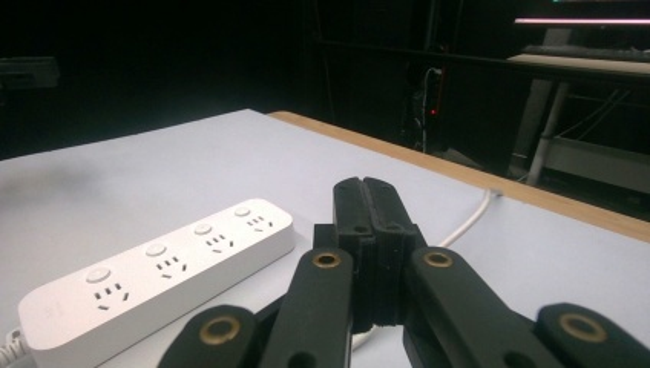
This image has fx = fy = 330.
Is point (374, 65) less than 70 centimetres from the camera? no
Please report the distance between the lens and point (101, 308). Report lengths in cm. 22.1 centimetres
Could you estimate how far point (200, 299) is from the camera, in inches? 10.3 inches
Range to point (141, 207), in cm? 39.0 centimetres
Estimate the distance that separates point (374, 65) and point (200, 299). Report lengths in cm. 159.3 centimetres
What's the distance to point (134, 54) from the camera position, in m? 1.011 metres
